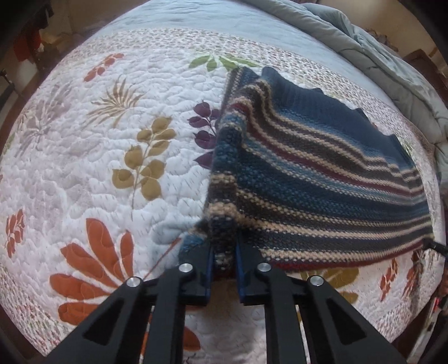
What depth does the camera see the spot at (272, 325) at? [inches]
About 1.8 inches from the camera.
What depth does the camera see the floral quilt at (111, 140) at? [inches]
About 6.2 inches from the camera.
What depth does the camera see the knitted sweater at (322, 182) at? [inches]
About 5.8 inches from the camera.
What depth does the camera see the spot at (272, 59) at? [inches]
About 11.6 inches from the camera.
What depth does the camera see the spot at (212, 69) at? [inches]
About 8.9 inches from the camera.
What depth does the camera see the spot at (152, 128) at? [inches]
About 6.7 inches from the camera.
